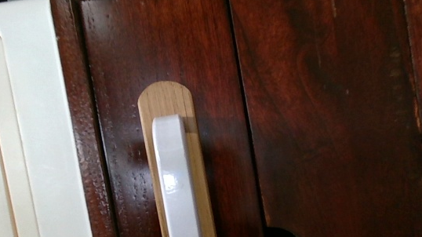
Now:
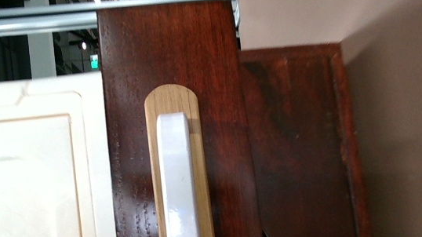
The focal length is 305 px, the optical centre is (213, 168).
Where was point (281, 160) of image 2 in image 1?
[324, 130]
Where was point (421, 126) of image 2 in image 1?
out of view
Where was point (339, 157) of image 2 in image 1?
[411, 122]
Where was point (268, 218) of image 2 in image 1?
[305, 219]
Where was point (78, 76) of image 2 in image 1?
out of view
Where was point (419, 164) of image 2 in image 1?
out of view
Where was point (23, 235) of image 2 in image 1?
out of view
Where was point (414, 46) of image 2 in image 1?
out of view
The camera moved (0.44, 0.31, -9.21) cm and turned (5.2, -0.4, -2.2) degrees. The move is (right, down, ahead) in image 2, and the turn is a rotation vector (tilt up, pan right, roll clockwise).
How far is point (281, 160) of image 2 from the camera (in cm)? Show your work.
Match in image 1: (324, 130)
Lens distortion: small
With the camera's turn undone = (324, 130) rotated by (-5.2, 0.4, 2.2) degrees = (327, 162)
Shift in x = 327 − 281 = 46 px
Pixels from centre = 327 − 213 = 114 px
Depth = (focal length × move right − pixels from centre × move ahead) / shift = (305 × 0.44 − 114 × (-9.21)) / 46 = (134.2 − (-1049.94)) / 46 = 1184.14 / 46 = 25.7 cm
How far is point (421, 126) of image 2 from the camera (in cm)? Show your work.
Match in image 1: out of view, so can't triangulate
Estimated depth ≈ 18.2 cm
